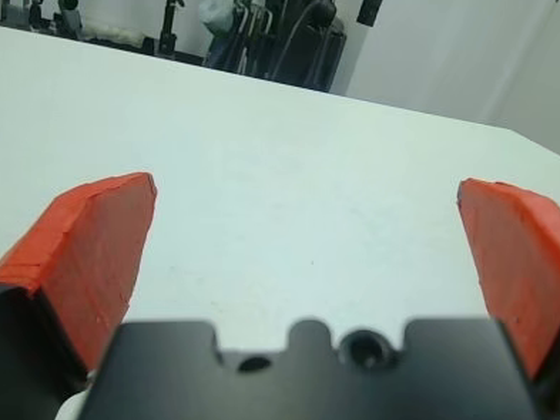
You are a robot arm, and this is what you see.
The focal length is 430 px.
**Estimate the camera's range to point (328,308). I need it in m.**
Looks like 0.234 m.

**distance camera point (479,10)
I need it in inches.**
136.9 in.

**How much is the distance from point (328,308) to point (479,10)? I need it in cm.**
Around 399.9 cm.

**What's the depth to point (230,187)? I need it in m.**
Its depth is about 0.340 m.

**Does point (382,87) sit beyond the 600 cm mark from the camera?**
No.

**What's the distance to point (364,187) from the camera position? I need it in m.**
Around 0.414 m.

